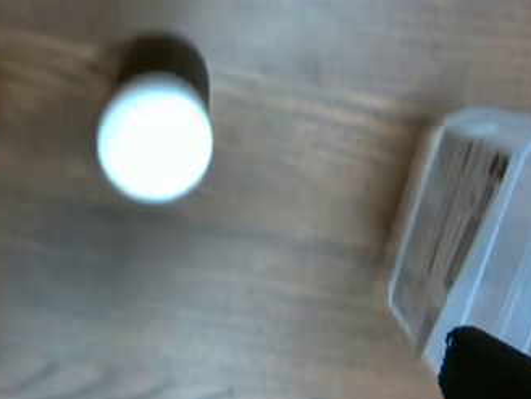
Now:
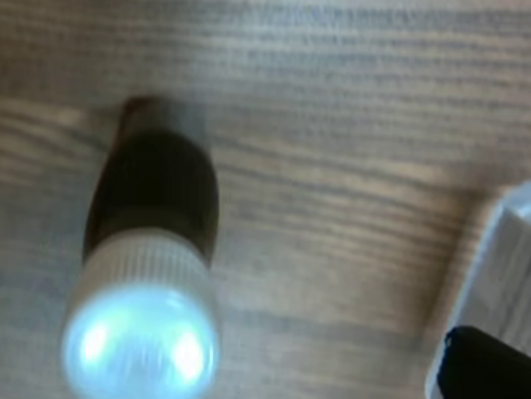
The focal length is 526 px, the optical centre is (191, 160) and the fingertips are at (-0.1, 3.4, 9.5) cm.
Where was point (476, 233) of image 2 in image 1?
[425, 155]
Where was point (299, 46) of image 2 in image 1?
out of view
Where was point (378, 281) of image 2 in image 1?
[345, 200]
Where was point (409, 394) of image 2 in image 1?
[374, 303]
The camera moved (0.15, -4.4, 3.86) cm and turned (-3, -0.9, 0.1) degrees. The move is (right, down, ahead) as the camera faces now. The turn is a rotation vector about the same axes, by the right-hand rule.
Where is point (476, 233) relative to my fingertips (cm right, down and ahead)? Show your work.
Same point in image 1: (425, 155)
Lens distortion: small
Corrected for the turn = (425, 155) rotated by (3, 0.9, -0.1) degrees = (435, 127)
Parallax in y = 127 - 233 = -106 px
Pixels from centre = 127 - 160 = -33 px
Depth = (focal length * move down - pixels from centre * move ahead) / parallax = (526 * (-4.4) - (-33) * 3.86) / (-106) = (-2314.4 - (-127.38)) / (-106) = -2187.02 / (-106) = 20.6 cm
Right of the camera = (x - centre x) * depth / focal length = (476 - 191) * 20.6 / 526 = 11.2 cm
Down from the camera = (y - centre y) * depth / focal length = (233 - 160) * 20.6 / 526 = 2.9 cm
From the fingertips = (right, down, depth) - fingertips = (11.2, 2.9, 20.6) - (-0.1, 3.4, 9.5) = (11.3, -0.5, 11.1) cm
Between the fingers? no
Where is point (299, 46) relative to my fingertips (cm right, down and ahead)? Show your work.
Same point in image 1: out of view, so can't triangulate
Estimated depth: about 18.4 cm
Right of the camera = (x - centre x) * depth / focal length = (299 - 191) * 18.4 / 526 = 3.8 cm
Down from the camera = (y - centre y) * depth / focal length = (46 - 160) * 18.4 / 526 = -4.0 cm
From the fingertips = (right, down, depth) - fingertips = (3.8, -4.0, 18.4) - (-0.1, 3.4, 9.5) = (3.9, -7.4, 8.9) cm
Between the fingers? no
